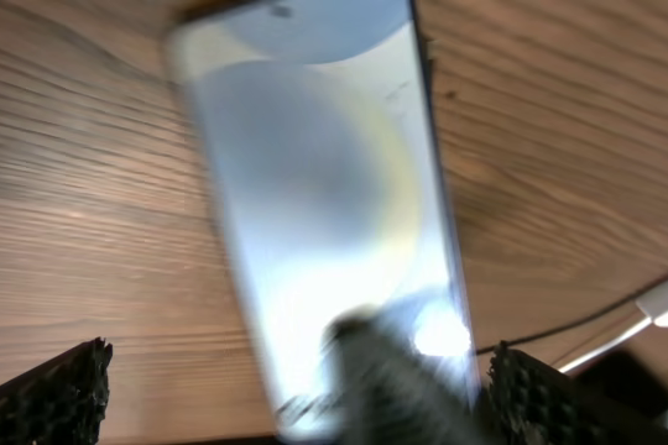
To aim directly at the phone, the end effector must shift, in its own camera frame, up.
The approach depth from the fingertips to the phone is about 5.9 centimetres.
